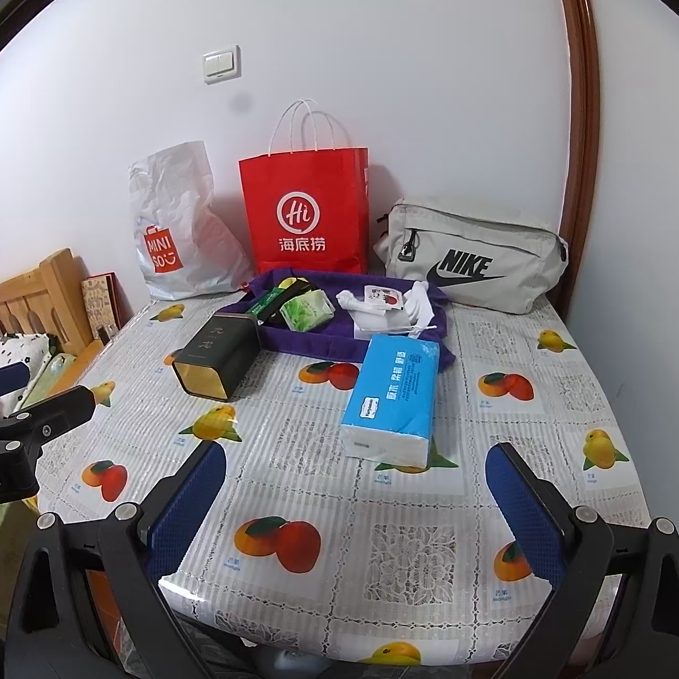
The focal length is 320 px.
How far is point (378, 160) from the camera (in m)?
0.608
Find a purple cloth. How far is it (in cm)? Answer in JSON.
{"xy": [327, 342], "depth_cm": 45.8}
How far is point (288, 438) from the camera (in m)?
0.362
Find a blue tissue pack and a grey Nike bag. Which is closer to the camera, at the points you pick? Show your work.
Blue tissue pack: pixel (386, 426), depth ≈ 30.5 cm
Grey Nike bag: pixel (488, 255), depth ≈ 53.5 cm
Depths: 30.5 < 53.5
Answer: blue tissue pack
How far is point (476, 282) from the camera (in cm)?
55.4
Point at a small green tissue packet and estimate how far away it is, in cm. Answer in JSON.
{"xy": [310, 309], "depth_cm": 50.9}
